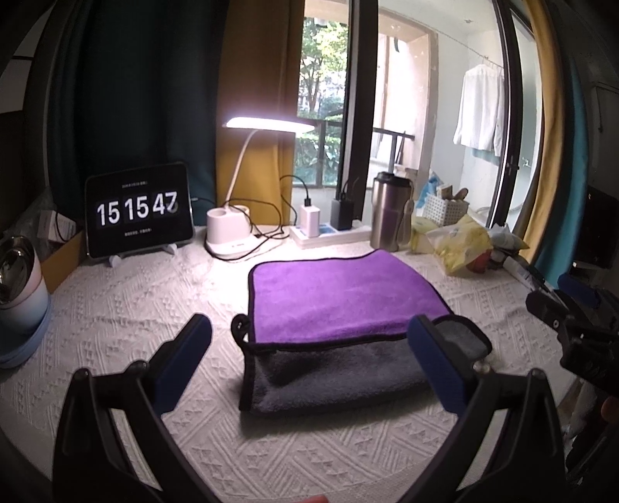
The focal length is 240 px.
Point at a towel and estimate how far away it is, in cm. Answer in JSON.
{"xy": [341, 298], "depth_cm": 34.3}
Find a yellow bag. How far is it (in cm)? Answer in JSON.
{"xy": [460, 244], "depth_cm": 39.2}
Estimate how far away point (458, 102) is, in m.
1.71
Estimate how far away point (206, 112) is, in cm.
39.8
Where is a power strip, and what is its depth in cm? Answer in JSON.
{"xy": [333, 232], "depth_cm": 51.6}
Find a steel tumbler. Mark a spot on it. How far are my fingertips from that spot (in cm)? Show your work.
Where the fingertips would meet: at (307, 312), depth ≈ 13.1 cm
Steel tumbler: at (391, 213), depth ≈ 45.9 cm
Forward = object depth - fingertip depth = 45.9 - 13.1 = 32.8 cm
Right of the fingertips ≈ 17.1 cm
Down from the fingertips ≈ -11.0 cm
Total distance = √(forward² + right² + down²) = √(32.8² + 17.1² + (-11.0)²) = 38.6 cm
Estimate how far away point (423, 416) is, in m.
0.17
